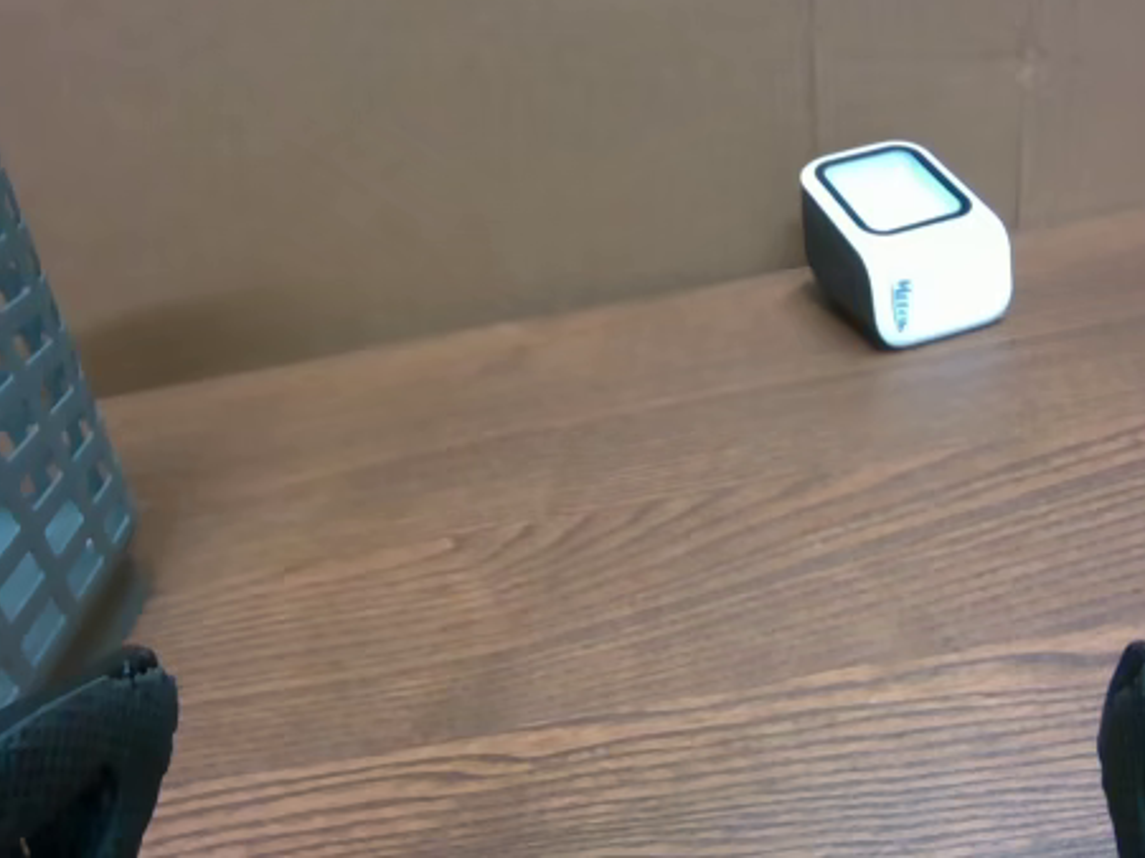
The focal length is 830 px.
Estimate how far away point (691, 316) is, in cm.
57.1
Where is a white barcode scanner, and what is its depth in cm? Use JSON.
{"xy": [905, 244], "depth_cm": 46.5}
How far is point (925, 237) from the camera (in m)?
0.465
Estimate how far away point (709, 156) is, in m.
0.582
